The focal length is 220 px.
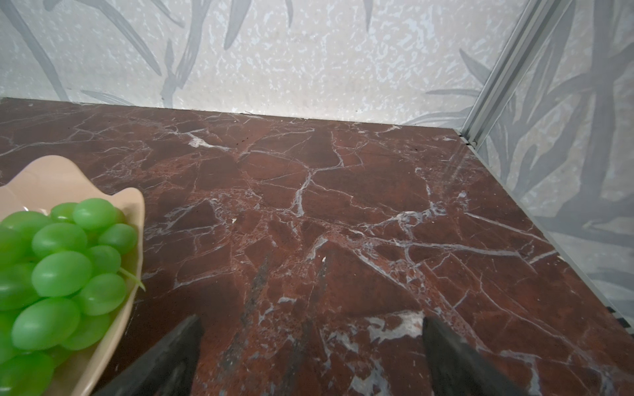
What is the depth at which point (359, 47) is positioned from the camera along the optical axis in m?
0.38

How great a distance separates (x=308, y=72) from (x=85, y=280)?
40.2 cm

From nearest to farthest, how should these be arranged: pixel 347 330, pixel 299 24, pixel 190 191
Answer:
pixel 347 330
pixel 190 191
pixel 299 24

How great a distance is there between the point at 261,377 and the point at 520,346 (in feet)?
0.63

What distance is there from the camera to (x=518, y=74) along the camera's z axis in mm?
361

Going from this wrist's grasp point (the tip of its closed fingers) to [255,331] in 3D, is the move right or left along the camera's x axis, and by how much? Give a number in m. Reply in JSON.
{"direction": "left", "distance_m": 0.038}

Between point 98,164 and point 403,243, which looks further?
point 98,164

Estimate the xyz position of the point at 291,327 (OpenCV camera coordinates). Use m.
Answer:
(-0.013, 0.091, 0.169)

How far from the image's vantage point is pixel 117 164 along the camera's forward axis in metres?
0.29

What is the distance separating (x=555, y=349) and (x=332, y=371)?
17.2 cm

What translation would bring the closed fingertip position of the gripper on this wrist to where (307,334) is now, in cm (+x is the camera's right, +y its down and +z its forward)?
(0.0, 4.4, 7.2)

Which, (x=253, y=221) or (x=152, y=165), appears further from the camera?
(x=152, y=165)

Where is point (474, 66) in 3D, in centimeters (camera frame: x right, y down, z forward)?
(28.9, -21.7, 38.9)

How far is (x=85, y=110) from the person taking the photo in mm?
387

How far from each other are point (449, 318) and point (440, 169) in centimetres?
20.7

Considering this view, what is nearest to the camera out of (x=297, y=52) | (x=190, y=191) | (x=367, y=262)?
(x=367, y=262)

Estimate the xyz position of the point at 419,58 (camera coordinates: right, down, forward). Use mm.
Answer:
(191, -227, 385)

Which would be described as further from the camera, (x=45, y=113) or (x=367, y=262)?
(x=45, y=113)

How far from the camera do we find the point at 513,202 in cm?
28.2

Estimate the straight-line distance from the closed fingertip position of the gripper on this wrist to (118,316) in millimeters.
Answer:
97

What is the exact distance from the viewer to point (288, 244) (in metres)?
0.22

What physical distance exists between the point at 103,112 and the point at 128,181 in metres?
0.22

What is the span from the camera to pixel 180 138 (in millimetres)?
340

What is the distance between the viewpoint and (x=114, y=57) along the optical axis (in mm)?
395

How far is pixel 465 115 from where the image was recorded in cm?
44.1

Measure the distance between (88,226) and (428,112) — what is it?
510mm

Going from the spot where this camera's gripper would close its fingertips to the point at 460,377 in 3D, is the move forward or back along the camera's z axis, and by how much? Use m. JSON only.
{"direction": "back", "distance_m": 0.023}
